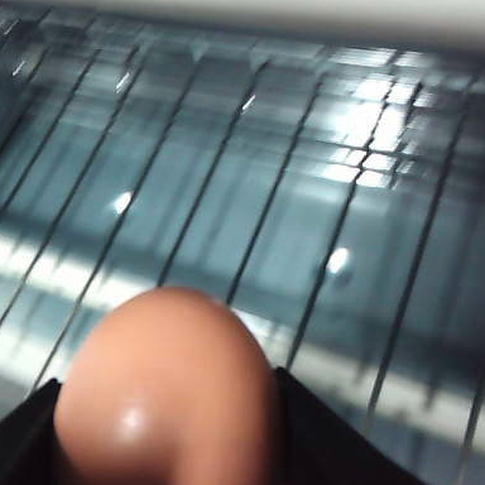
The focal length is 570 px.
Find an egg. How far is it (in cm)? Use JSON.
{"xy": [167, 426], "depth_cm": 8.8}
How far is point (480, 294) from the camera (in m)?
0.209
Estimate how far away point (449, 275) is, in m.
0.214
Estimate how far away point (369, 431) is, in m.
0.187
